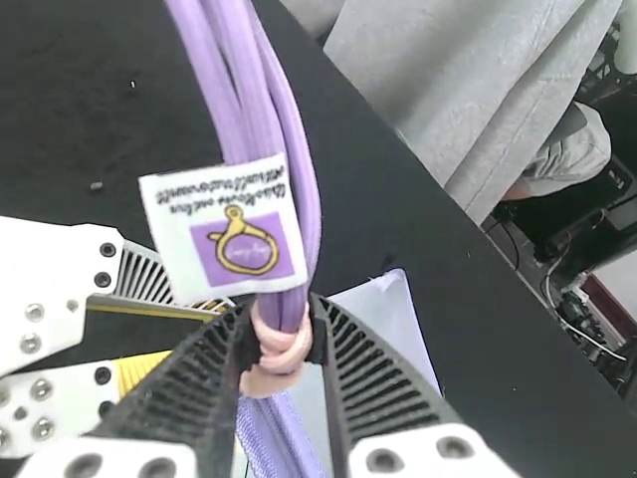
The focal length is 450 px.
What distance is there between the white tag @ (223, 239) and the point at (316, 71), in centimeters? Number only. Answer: 43.0
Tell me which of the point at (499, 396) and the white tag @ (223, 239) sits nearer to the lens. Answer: white tag @ (223, 239)
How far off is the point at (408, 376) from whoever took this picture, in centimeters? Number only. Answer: 9.6
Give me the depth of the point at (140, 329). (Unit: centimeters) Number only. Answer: 29.5
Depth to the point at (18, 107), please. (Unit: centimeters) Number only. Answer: 33.7
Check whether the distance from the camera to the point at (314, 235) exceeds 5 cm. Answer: Yes.
